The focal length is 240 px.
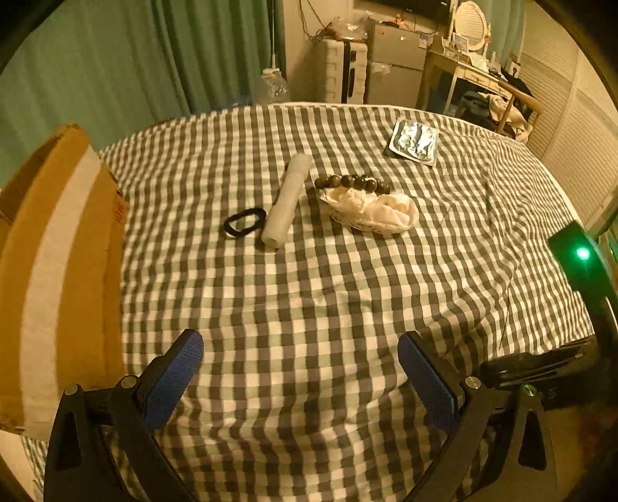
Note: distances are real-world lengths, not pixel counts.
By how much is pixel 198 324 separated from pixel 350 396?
0.125 meters

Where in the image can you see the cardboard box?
(58, 251)

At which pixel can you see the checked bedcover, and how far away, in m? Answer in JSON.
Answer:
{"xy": [309, 293], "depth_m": 0.185}

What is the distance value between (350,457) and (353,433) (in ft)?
0.064

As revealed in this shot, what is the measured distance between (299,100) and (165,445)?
197.1 cm

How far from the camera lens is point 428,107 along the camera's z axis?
1412 millimetres

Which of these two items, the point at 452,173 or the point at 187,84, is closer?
the point at 452,173

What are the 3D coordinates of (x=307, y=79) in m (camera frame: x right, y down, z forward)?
(0.055, -1.360, 1.365)

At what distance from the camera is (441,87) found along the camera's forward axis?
1141mm

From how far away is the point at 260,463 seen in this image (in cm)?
12.2

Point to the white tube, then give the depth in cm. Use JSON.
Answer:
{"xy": [287, 199], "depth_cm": 21.7}

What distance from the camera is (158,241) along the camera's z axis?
213mm

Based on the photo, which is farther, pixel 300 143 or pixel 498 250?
pixel 300 143

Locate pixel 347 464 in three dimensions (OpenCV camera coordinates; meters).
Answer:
(0.033, 0.140, 0.119)

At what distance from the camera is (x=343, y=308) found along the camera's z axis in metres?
0.175

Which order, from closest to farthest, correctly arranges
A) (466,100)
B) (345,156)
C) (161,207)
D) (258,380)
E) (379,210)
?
(258,380)
(379,210)
(161,207)
(345,156)
(466,100)

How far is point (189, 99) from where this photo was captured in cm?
138.3

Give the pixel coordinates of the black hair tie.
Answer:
(244, 222)

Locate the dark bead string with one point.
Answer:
(353, 182)

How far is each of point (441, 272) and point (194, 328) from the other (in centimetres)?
21.7

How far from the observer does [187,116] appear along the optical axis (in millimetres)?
1486

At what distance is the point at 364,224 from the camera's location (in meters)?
0.201

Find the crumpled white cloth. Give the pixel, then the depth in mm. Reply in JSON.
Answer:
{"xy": [370, 210], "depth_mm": 195}
